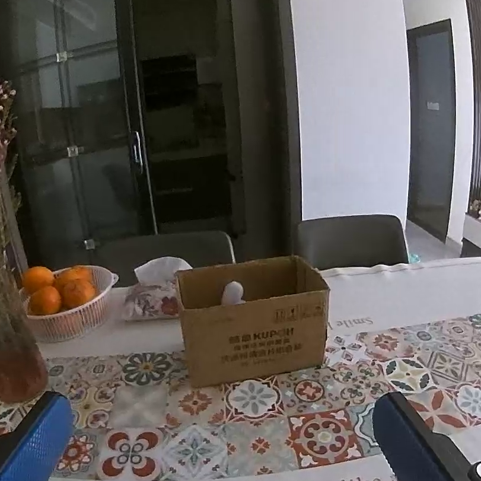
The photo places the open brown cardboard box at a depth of 0.574 m.
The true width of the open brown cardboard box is 0.233 m.
